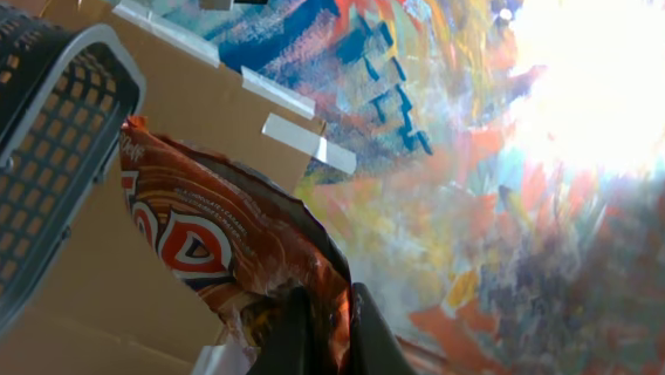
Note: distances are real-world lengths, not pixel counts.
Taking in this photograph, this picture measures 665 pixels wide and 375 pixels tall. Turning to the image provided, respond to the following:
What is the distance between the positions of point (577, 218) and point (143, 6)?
1220 mm

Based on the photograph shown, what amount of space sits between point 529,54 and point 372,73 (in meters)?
0.46

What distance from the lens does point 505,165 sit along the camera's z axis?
101.3cm

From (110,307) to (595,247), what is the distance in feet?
4.07

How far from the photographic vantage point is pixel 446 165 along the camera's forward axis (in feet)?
3.18

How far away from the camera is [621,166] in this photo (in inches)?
43.62

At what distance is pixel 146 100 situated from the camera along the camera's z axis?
0.77 metres

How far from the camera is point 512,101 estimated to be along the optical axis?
101.6 cm

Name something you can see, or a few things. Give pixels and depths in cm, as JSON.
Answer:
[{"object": "white glare", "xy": [608, 76], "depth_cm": 109.0}]

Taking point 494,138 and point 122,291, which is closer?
point 122,291

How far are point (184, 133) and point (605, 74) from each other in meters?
1.15

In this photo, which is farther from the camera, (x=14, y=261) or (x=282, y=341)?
(x=14, y=261)

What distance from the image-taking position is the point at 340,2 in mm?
892

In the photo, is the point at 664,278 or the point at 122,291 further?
the point at 664,278

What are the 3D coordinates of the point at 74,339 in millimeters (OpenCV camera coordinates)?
(-516, 303, 745)

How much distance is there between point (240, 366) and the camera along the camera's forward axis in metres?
0.84

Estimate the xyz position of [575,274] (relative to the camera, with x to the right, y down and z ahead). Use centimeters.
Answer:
(67.7, 24.3, 107.1)

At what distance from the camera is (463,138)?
0.98 m
